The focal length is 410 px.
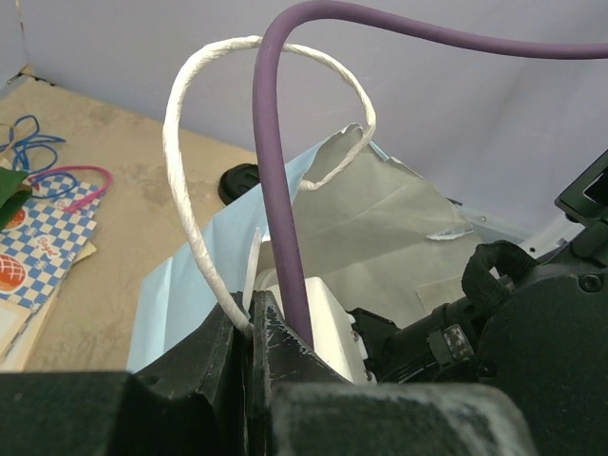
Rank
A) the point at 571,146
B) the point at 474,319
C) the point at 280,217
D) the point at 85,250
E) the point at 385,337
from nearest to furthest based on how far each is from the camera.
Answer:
the point at 280,217 < the point at 474,319 < the point at 385,337 < the point at 85,250 < the point at 571,146

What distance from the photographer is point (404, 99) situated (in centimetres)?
64.8

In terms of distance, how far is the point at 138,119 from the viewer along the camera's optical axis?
0.674m

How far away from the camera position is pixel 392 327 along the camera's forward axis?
23.5 centimetres

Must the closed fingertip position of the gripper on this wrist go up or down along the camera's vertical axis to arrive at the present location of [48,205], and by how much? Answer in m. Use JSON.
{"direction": "up", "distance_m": 0.054}

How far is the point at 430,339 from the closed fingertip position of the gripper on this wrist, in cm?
9.7

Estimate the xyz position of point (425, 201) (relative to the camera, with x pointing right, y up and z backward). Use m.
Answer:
(0.071, 0.015, -0.247)

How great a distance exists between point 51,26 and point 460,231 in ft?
2.383

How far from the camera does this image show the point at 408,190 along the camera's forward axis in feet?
0.798

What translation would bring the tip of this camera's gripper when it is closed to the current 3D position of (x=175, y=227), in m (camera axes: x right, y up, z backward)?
(-0.159, 0.027, -0.404)

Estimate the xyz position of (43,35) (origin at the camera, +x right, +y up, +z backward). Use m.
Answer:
(-0.444, 0.328, -0.657)

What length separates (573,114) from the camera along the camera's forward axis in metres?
0.625

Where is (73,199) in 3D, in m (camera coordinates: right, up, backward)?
(-0.303, 0.037, -0.512)

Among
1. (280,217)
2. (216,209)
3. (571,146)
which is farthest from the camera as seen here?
(571,146)

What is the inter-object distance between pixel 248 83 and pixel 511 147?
1.431ft

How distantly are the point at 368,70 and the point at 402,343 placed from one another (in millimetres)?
509

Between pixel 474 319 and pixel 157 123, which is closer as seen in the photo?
pixel 474 319

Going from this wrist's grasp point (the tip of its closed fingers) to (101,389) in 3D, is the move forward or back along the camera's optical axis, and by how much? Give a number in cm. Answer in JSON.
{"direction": "back", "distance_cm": 11.6}

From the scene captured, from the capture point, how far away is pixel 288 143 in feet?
2.412

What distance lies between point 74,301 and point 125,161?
0.246 m

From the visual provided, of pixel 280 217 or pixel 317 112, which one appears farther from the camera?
pixel 317 112

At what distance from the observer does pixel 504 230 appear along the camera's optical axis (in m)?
0.761

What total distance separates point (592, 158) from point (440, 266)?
56.3 cm

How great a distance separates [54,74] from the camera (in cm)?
70.5

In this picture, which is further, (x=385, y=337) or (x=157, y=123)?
(x=157, y=123)

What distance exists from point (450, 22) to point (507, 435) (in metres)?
0.629

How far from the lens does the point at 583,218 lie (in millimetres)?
174
